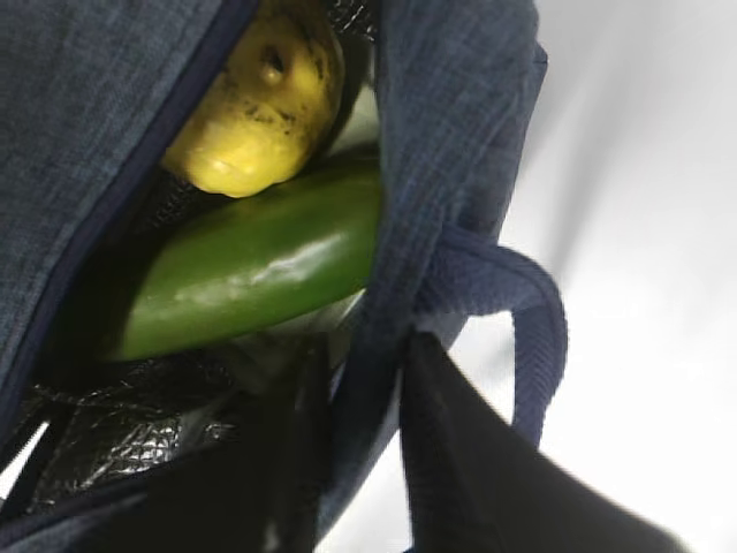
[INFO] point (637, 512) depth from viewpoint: 10.9 inches
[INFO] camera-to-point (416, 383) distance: 4.0 inches
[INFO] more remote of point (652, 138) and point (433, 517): point (652, 138)
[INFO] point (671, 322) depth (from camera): 10.4 inches
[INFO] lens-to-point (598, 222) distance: 10.5 inches
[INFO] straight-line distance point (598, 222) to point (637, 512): 5.6 inches
